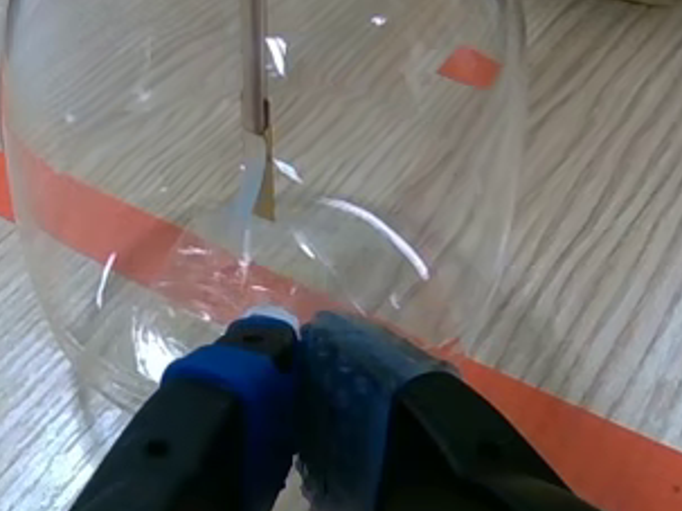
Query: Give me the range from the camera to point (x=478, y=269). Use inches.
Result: 7.8 inches.
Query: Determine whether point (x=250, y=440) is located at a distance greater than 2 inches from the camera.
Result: Yep.
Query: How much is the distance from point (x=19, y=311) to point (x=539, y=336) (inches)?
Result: 4.5 inches.
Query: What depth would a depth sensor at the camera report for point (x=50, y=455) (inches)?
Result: 6.6 inches.
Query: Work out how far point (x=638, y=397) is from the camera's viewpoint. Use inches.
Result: 7.1 inches.
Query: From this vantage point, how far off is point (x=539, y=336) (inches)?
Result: 7.6 inches.
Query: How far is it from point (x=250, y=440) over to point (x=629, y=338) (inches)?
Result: 4.4 inches.
